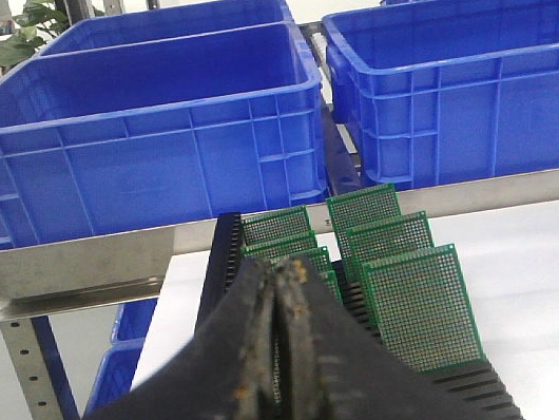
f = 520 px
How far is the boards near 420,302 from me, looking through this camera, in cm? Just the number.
33.6
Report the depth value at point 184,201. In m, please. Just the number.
0.596
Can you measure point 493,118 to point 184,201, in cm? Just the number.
35.7
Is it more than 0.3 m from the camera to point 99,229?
Yes
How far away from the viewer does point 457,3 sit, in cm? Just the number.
78.6
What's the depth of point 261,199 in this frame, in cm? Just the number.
60.3
